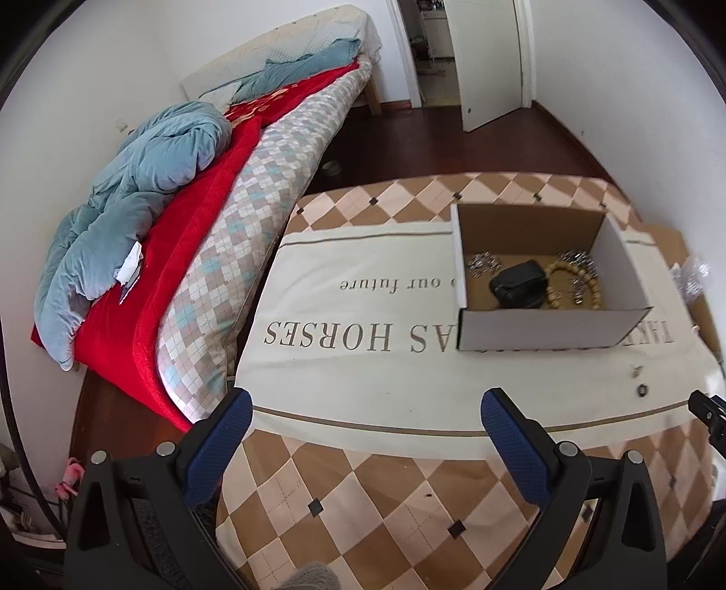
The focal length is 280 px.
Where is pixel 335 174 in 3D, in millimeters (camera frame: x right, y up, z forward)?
(-150, 678, 1294)

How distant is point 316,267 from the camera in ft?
1.120

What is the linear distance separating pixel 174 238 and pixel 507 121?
1889 millimetres

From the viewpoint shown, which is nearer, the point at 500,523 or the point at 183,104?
the point at 500,523

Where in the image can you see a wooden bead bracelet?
[579, 284]

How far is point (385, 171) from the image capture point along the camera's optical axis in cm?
122.5

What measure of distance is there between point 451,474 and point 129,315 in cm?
47.9

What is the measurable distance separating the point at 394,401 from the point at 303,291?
169mm

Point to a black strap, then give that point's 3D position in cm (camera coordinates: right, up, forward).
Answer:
[520,284], at (12.6, 2.0, 20.2)

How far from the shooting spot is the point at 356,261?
0.329 metres

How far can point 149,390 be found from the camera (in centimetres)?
30.7

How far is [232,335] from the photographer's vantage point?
38.3 cm

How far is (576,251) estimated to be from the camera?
24.9 centimetres

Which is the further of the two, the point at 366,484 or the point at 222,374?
the point at 222,374

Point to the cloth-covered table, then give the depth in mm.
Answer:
(363, 363), 258 mm

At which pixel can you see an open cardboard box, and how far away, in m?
(554, 329), 0.185 m

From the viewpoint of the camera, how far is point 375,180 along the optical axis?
119.5 cm

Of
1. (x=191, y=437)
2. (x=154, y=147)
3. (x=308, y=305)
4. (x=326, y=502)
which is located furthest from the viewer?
(x=154, y=147)

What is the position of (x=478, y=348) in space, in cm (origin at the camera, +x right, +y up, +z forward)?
(9.9, -3.5, 23.0)

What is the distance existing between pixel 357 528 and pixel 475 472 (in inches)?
4.21

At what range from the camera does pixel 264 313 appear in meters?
0.321

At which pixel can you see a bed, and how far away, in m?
[204, 204], 0.437 m
